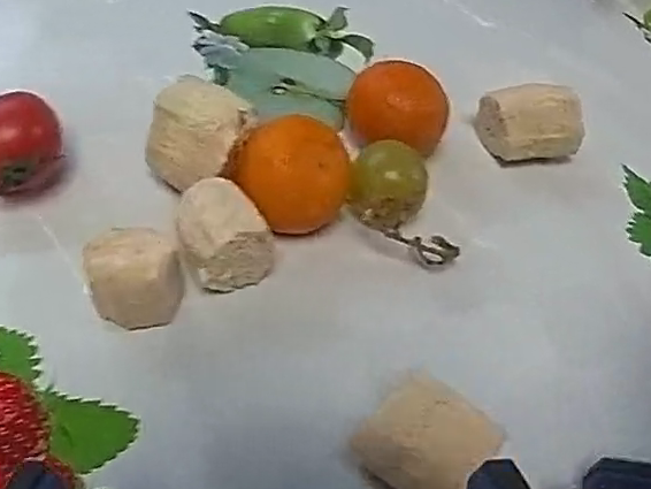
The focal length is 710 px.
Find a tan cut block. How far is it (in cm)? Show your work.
Location: (130, 267)
Endpoints: (126, 229), (142, 328)
Apparent span = √((142 - 126)² + (328 - 229)²) = 100 px
Physical span ≈ 2.7 cm
Depth = focal length · physical span / apparent span = 710 · 2.7 / 100 = 19.2 cm
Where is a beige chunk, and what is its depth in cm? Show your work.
Location: (424, 438)
Endpoints: (393, 488), (459, 396)
Apparent span = √((459 - 393)² + (488 - 396)²) = 113 px
Physical span ≈ 2.6 cm
Depth = focal length · physical span / apparent span = 710 · 2.6 / 113 = 16.3 cm
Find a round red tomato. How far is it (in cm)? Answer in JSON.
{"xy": [15, 137], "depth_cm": 19.8}
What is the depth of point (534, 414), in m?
0.189
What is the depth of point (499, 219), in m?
0.236
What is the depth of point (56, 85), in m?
0.250
